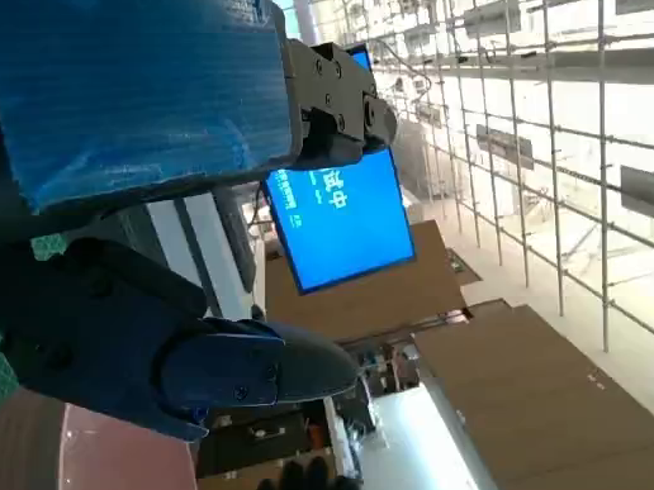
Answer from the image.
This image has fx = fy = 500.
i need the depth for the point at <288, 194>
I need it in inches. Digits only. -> 51.4
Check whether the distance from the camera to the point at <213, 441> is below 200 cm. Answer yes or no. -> No.
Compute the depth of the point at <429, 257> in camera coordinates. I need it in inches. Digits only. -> 164.7
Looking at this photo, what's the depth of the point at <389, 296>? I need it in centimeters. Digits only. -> 396.5
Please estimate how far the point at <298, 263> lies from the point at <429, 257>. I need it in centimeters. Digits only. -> 297.1
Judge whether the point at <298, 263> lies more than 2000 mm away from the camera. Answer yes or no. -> No.
